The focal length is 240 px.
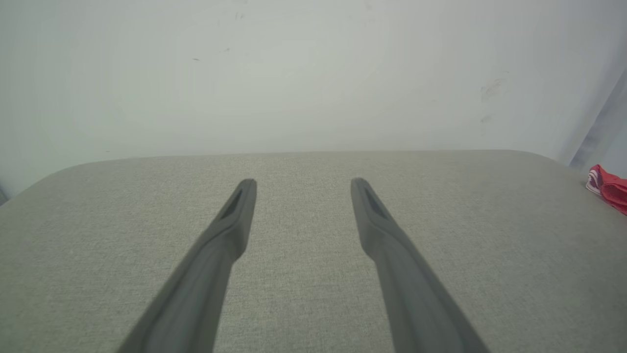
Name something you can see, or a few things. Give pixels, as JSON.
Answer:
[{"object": "garment", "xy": [608, 187]}]

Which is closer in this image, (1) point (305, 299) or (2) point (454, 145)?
(1) point (305, 299)

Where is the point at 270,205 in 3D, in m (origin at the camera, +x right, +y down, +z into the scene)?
(-0.056, 0.049, 0.318)

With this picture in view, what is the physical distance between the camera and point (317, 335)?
18.9cm

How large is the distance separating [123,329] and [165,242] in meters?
0.090

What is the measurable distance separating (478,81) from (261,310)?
82.1 cm

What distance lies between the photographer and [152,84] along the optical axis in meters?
0.567

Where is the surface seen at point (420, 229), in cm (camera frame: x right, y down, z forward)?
(13.1, 7.4, 29.2)

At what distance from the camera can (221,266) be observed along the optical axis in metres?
0.070

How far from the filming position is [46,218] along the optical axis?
28.6cm

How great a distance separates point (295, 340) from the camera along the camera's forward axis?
0.185m

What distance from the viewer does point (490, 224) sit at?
12.04 inches

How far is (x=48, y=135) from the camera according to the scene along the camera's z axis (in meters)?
0.585

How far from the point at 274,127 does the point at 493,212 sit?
0.522 meters

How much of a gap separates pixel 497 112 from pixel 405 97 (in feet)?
1.122

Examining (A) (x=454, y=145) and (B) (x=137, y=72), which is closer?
(B) (x=137, y=72)

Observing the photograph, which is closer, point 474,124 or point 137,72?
point 137,72

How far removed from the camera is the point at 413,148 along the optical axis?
77.5 centimetres
